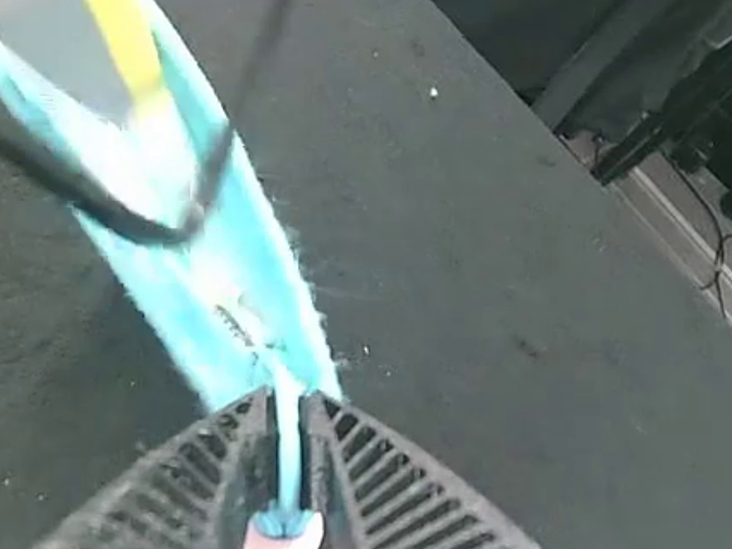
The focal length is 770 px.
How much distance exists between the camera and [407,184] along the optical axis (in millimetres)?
421

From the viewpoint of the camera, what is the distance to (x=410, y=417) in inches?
14.01

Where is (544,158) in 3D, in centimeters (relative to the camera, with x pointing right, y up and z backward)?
(10.8, 7.0, -46.6)

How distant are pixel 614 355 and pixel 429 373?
11.2 centimetres

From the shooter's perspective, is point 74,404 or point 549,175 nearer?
point 74,404

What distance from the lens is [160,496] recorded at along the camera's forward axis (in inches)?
4.13

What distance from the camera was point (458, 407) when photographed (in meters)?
0.367

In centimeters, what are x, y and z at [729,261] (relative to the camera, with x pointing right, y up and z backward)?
(74.0, 2.6, -157.5)

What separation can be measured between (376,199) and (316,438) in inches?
11.41

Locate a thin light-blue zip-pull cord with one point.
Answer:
(288, 464)

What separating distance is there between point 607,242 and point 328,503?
365 millimetres

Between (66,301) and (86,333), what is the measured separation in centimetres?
1.7

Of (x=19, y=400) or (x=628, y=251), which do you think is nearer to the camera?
(x=19, y=400)

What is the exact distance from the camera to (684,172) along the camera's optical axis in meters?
1.635

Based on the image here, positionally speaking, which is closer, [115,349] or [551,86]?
[115,349]

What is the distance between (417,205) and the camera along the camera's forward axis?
0.416 m

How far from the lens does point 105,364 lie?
32.1cm

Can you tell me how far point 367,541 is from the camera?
0.099 m
